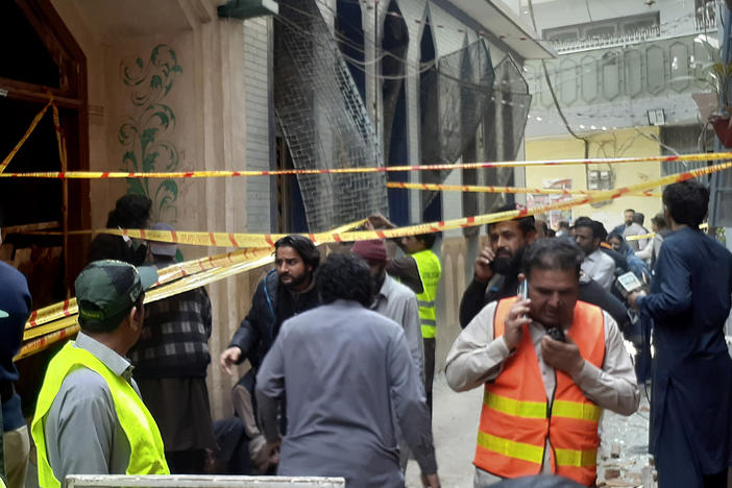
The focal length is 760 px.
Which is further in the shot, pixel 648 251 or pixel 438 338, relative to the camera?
pixel 648 251

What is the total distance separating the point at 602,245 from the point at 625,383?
5817mm

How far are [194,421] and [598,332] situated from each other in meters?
2.63

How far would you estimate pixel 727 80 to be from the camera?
21.1 feet

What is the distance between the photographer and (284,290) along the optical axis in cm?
446

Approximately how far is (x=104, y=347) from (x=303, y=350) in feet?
3.66

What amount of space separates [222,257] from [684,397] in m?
3.27

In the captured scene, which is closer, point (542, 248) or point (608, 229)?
point (542, 248)

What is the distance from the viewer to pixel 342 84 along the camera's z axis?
796cm

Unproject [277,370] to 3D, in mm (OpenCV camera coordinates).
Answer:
(-383, 550, 3314)

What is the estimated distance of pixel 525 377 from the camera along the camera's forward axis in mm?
2822

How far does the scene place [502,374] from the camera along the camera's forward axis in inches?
113

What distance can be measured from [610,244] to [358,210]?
13.5ft

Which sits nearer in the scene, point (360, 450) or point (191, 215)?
point (360, 450)

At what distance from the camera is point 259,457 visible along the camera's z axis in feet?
14.6

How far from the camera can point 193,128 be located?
6797mm

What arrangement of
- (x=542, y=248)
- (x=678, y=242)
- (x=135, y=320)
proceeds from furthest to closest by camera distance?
(x=678, y=242), (x=542, y=248), (x=135, y=320)

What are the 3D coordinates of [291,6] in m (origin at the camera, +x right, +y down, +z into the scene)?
(-0.77, -2.44, 7.86)

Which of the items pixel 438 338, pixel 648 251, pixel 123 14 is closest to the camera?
pixel 123 14

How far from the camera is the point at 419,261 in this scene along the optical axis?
6.21 m

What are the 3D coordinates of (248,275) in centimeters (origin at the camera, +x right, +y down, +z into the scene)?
(-108, 29, 705)

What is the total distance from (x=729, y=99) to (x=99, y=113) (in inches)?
224

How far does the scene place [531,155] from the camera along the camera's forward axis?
30.0 m
